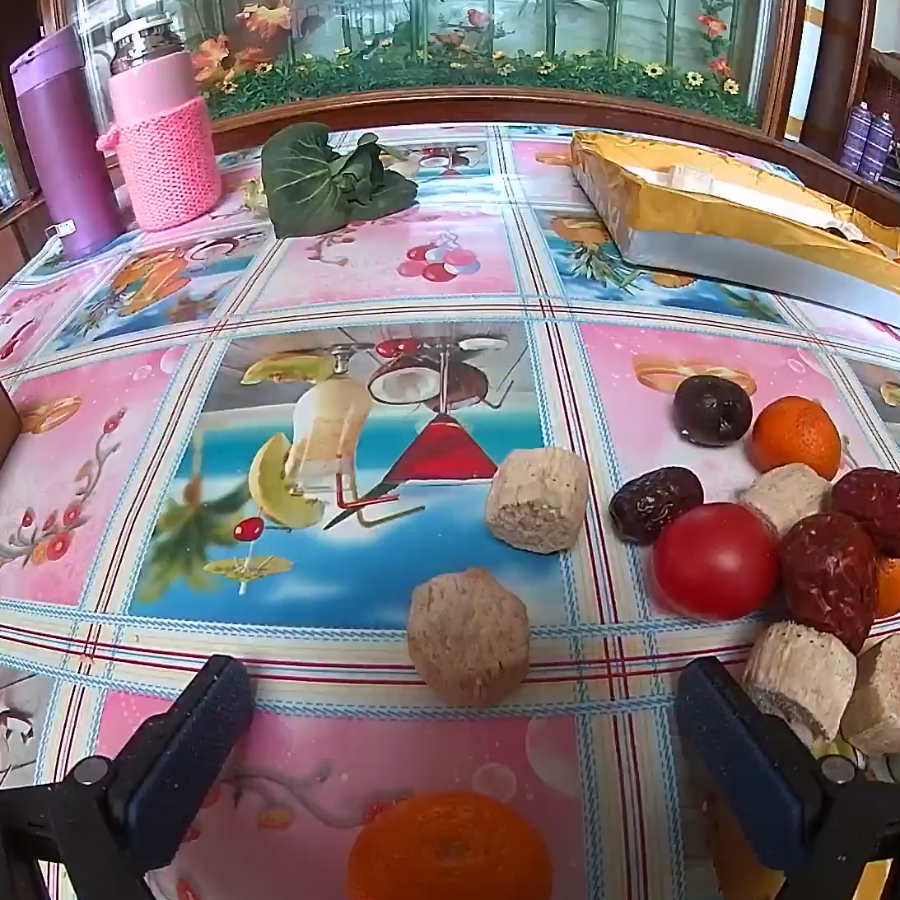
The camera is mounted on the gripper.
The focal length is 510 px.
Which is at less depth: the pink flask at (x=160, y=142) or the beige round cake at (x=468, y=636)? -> beige round cake
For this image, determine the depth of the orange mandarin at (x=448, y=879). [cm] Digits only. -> 6.5
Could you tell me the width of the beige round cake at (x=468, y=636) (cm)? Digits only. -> 2.6
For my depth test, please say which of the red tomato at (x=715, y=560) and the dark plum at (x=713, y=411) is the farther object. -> dark plum
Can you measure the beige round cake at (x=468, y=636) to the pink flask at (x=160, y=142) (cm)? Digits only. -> 39.7
